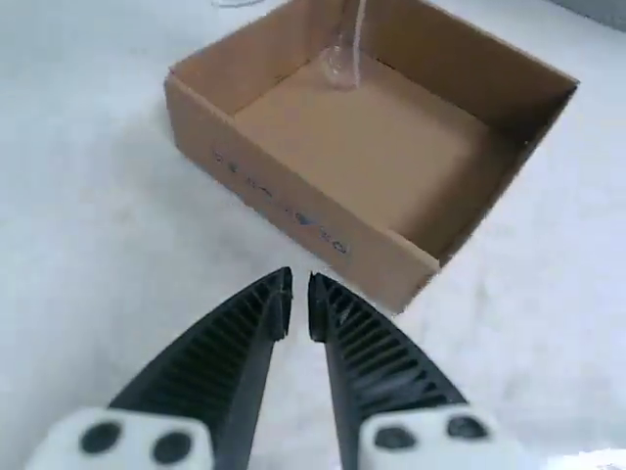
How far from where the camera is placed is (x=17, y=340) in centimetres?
19.5

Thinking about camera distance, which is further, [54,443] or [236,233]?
[236,233]

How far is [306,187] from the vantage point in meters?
0.19

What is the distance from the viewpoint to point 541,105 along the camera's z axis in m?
0.26

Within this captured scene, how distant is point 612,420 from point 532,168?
153mm

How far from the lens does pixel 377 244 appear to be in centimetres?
18.6

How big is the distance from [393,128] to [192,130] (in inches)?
5.18

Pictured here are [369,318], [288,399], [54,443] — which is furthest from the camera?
[288,399]

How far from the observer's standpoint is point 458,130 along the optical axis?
0.970 feet

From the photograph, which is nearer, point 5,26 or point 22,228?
point 22,228

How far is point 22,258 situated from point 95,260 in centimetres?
3.5

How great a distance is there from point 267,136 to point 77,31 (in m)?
0.17

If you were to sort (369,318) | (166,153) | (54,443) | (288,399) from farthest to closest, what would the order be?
(166,153) > (288,399) > (369,318) > (54,443)

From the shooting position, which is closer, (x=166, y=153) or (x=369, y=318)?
(x=369, y=318)

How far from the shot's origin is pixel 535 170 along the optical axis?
0.938 feet

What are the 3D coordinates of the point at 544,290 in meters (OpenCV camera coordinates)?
(0.120, 0.030, 0.238)

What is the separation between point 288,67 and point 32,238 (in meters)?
0.18

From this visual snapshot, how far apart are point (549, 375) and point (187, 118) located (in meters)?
0.22

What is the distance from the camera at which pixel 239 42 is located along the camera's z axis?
241mm

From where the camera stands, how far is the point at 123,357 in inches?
7.72

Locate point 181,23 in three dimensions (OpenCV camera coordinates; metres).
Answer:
(-0.105, -0.158, 0.331)

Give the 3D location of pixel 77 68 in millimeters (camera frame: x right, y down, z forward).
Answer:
(-162, -111, 294)

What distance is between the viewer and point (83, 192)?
242 mm
